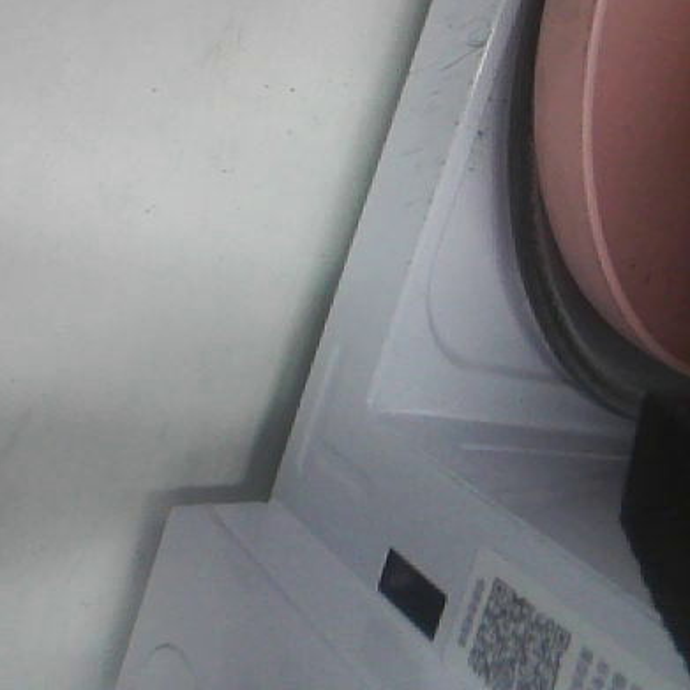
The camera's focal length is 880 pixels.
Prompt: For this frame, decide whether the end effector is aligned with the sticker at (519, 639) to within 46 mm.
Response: no

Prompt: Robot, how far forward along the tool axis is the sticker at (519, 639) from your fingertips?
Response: Counting only the direction the gripper points, the sticker at (519, 639) is ahead of the jaw tips by 0.019 m.

